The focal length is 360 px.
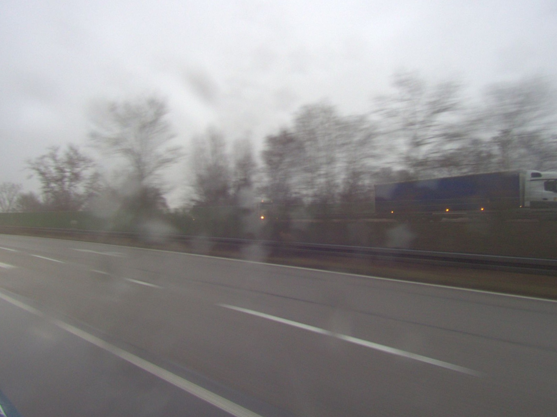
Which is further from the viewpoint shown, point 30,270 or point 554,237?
point 554,237

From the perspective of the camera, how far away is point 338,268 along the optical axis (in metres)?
9.56

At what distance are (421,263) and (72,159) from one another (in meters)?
39.5

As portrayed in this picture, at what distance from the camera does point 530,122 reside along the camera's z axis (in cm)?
1873

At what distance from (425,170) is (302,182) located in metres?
9.27

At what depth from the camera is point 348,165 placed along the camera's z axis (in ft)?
93.5

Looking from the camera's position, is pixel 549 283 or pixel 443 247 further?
pixel 443 247

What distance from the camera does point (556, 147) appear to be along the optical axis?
17387 mm

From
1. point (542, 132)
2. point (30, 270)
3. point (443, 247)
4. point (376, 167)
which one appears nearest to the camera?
point (443, 247)

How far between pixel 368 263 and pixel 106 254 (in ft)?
32.5

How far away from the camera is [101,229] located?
21.6 metres

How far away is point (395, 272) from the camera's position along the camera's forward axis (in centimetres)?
882

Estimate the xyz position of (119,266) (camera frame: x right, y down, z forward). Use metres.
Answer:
(-4.80, 1.71, 10.92)

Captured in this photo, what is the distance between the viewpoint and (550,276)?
7.18 metres

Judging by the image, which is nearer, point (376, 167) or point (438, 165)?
point (438, 165)

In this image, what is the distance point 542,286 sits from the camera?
7.05m

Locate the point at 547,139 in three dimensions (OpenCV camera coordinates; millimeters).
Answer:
(14328, -3578, 19401)

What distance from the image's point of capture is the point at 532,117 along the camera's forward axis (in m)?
18.2

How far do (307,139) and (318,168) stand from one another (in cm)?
390

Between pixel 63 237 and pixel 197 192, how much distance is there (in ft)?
42.3

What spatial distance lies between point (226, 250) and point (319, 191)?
1534 centimetres

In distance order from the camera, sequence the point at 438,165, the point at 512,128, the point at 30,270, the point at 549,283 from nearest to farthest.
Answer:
the point at 549,283
the point at 30,270
the point at 512,128
the point at 438,165

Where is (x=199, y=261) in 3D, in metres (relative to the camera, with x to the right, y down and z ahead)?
(-2.57, 1.66, 11.67)
